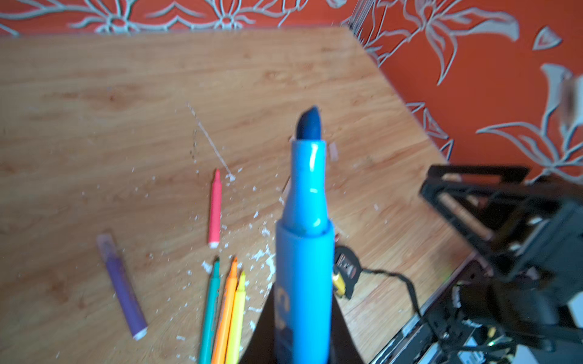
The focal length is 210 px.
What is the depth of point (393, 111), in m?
0.585
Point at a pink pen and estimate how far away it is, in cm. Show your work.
Position in the image: (217, 187)
Edges: (213, 248), (217, 169)
Apparent size = sqrt((217 - 213)^2 + (248 - 169)^2) = 79 px
Actual size: about 12.3 cm
Depth = focal length * actual size / apparent size = 210 * 12.3 / 79 = 32.7 cm
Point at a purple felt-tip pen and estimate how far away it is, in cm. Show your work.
Position in the image: (130, 306)
Edges: (101, 234), (142, 337)
Apparent size = sqrt((142 - 101)^2 + (337 - 234)^2) = 111 px
Actual size: about 13.6 cm
Depth = focal length * actual size / apparent size = 210 * 13.6 / 111 = 25.7 cm
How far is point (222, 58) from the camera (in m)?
0.478
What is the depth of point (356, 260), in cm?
34.0
